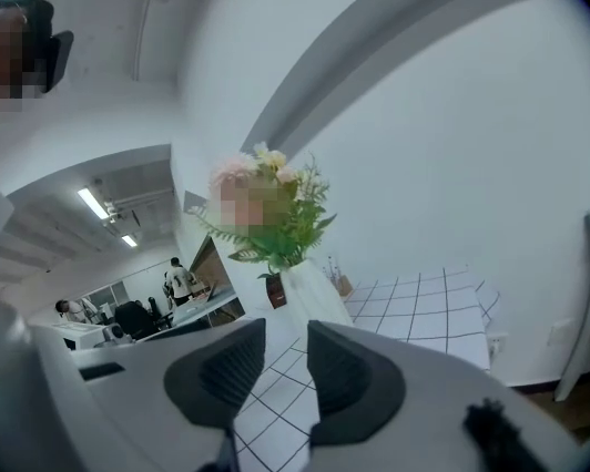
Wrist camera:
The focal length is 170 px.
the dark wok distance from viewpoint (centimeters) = No dark wok in this image
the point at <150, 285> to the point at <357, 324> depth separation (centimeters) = 406.5
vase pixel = <308, 285>
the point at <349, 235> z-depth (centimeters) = 65.5
